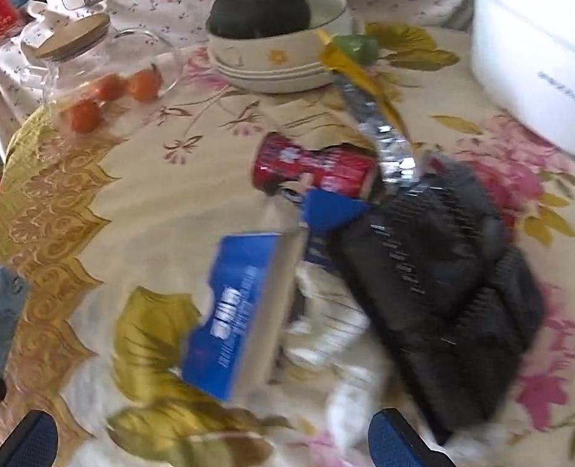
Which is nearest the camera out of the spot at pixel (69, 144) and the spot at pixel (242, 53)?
Looks like the spot at pixel (242, 53).

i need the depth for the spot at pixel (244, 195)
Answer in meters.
0.297 m.

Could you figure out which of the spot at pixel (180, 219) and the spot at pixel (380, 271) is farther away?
Farther: the spot at pixel (180, 219)

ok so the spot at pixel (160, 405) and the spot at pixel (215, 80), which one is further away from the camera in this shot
The spot at pixel (215, 80), by depth.

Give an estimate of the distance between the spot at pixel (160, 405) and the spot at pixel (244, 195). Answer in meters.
It's about 0.170 m.

